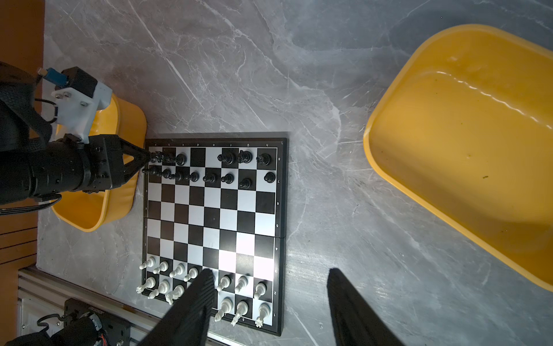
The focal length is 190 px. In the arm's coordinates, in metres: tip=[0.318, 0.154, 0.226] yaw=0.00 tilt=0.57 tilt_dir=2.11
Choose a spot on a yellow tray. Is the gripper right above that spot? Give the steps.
Yellow tray: pixel (458, 139)
Where the gripper would land: (312, 204)
Offset right in the image ~ 0.180 m
Offset up in the image ~ 0.084 m
Image right, in the arm's axes = (cos(yaw), sin(yaw)) = (cos(0.00), sin(0.00)) = (1.000, 0.000)
Image up, in the arm's axes = (-sin(yaw), cos(yaw)) = (0.000, 1.000)
Move = offset right * image right + offset up * image up = 0.180 * (1.000, 0.000) + 0.084 * (0.000, 1.000) = (0.180, 0.084) m
New position = tip + move = (0.318, 0.154) + (0.180, 0.084) = (0.498, 0.238) m
Length of the move = sqrt(0.180**2 + 0.084**2) = 0.199 m
Lined up (within 0.02 m)? 0.199 >= 0.02, so no
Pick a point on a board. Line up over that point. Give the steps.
Board: pixel (216, 226)
Where the gripper would land: (312, 204)
Offset right in the image ~ -0.158 m
Offset up in the image ~ -0.038 m
Image right, in the arm's axes = (cos(yaw), sin(yaw)) = (cos(0.00), sin(0.00)) = (1.000, 0.000)
Image up, in the arm's axes = (-sin(yaw), cos(yaw)) = (0.000, 1.000)
Move = offset right * image right + offset up * image up = -0.158 * (1.000, 0.000) + (-0.038) * (0.000, 1.000) = (-0.158, -0.038) m
New position = tip + move = (0.318, 0.154) + (-0.158, -0.038) = (0.160, 0.116) m
Length of the move = sqrt((-0.158)**2 + (-0.038)**2) = 0.163 m
Already lined up (within 0.02 m)? 0.163 >= 0.02, so no
